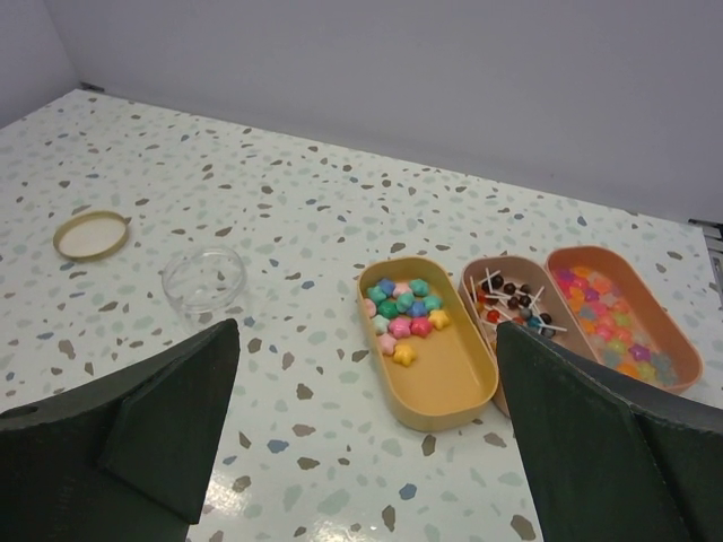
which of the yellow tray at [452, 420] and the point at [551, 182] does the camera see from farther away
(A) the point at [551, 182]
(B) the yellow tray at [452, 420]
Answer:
(A)
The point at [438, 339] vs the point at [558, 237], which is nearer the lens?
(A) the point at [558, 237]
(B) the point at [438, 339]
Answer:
(B)
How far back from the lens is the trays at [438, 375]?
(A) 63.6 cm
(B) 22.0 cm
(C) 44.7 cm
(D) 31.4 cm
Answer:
(C)
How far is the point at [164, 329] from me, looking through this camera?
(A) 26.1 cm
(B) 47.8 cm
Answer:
(B)
